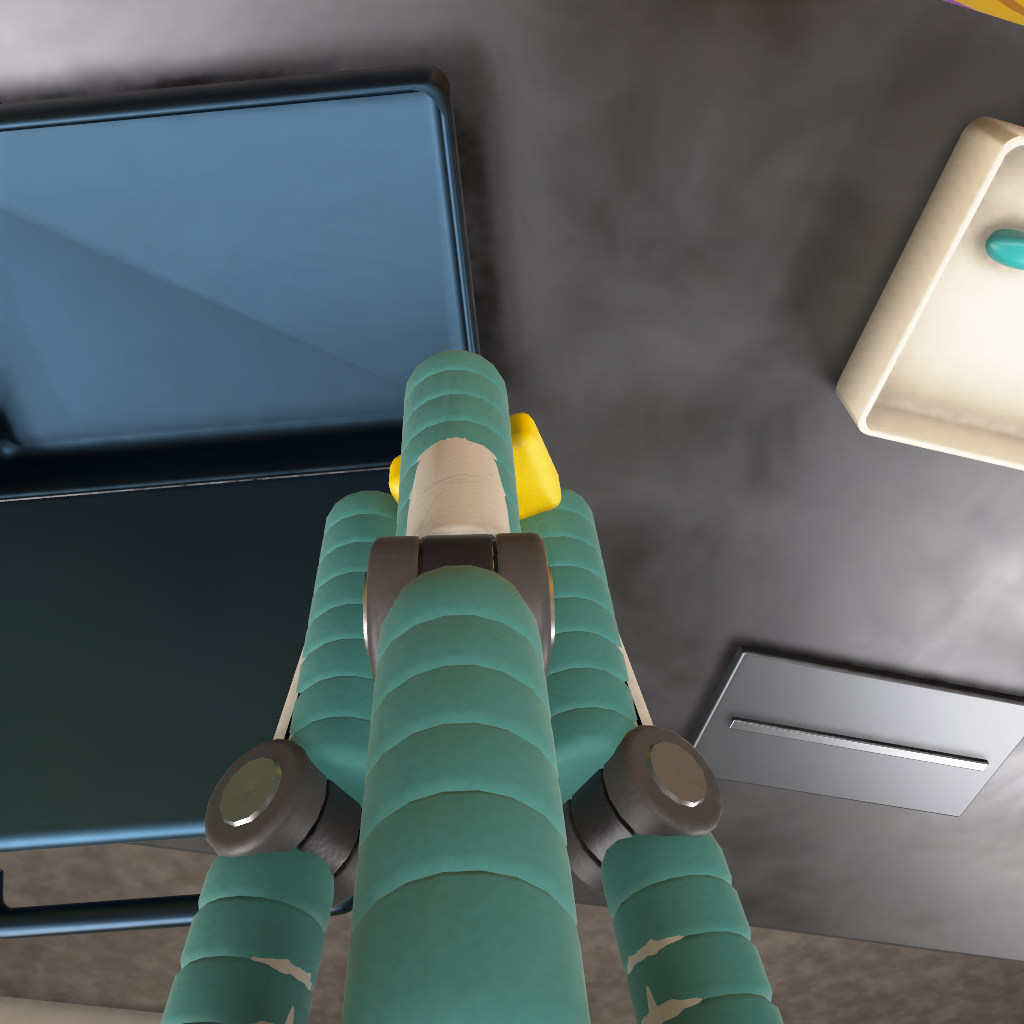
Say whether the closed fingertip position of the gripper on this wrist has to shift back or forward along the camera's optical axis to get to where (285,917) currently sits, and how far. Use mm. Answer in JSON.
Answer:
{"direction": "back", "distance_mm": 36}

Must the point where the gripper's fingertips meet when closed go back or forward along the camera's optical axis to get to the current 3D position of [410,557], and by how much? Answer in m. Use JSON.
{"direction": "back", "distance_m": 0.049}

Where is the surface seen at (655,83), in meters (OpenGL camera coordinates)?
(0.043, 0.128, -0.286)

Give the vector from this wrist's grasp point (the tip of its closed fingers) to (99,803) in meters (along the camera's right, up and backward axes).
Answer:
(-0.103, -0.076, -0.124)

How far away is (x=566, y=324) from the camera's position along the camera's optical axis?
1.079 feet

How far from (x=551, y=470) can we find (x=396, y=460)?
0.073ft

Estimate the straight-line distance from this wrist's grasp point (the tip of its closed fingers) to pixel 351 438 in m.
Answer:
0.213

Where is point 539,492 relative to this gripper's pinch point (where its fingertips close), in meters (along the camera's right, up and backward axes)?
(0.011, 0.005, -0.002)

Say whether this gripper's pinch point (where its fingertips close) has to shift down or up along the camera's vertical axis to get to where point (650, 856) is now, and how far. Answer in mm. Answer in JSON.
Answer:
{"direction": "down", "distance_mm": 34}

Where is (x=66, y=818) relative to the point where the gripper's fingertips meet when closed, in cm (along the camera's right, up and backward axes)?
(-11.1, -7.9, -12.3)

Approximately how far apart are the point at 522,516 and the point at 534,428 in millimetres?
13

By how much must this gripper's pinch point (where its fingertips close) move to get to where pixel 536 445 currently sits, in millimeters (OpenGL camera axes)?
(11, 12, 2)

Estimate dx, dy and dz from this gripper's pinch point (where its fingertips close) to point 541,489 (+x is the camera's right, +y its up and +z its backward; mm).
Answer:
(11, 6, -1)

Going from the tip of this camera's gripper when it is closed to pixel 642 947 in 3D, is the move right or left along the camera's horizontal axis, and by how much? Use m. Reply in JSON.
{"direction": "right", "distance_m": 0.020}

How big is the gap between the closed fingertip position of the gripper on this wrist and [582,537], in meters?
0.017

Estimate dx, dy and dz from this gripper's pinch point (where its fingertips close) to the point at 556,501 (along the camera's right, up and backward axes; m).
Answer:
(0.014, 0.004, -0.003)

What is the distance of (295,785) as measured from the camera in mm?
102

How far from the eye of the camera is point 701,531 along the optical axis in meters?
0.380

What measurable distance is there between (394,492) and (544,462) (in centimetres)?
2.1

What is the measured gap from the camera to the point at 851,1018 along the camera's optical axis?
210.4cm
